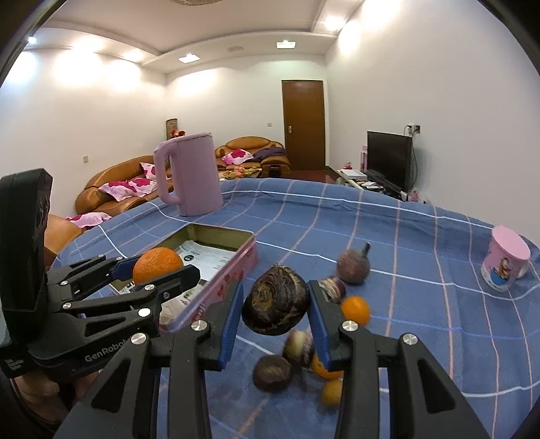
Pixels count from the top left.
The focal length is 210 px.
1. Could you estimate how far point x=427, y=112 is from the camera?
1.01 m
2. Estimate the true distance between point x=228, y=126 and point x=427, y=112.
3.84 m
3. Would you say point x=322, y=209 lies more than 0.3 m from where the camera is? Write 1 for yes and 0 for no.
1
